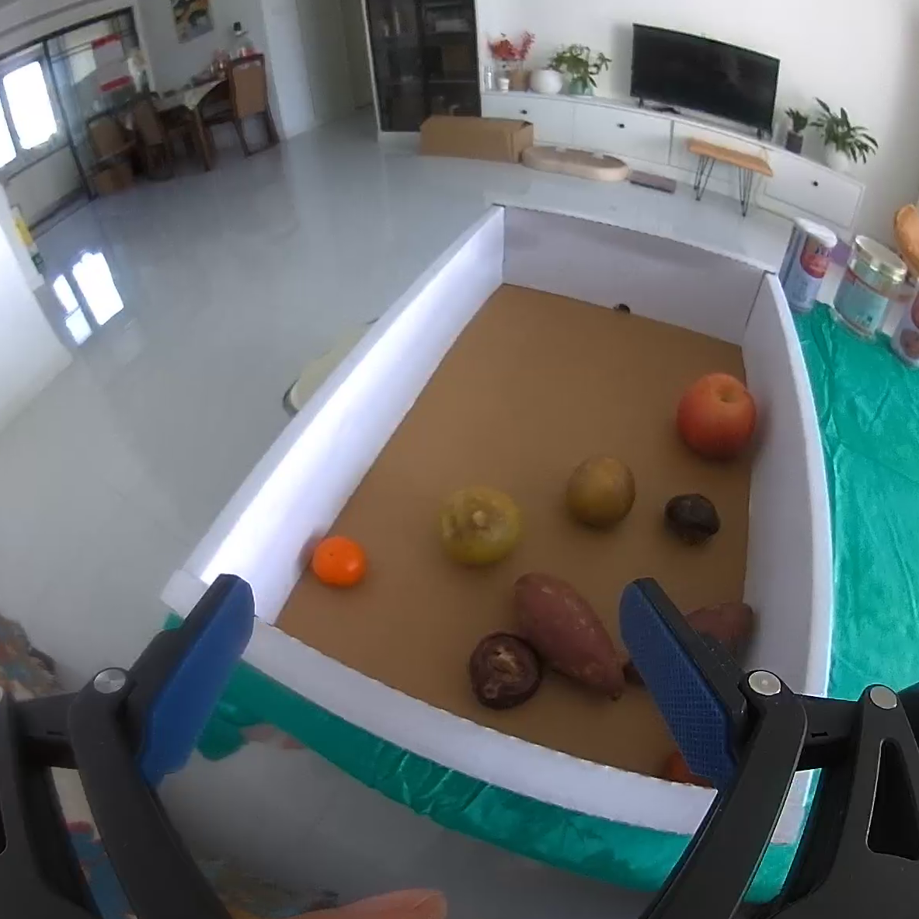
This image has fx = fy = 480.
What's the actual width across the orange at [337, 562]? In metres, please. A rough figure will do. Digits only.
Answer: 0.03
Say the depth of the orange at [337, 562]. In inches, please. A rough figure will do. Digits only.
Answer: 11
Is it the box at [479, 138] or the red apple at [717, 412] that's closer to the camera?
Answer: red apple
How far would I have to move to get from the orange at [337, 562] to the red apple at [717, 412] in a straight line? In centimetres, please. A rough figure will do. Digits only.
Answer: 29
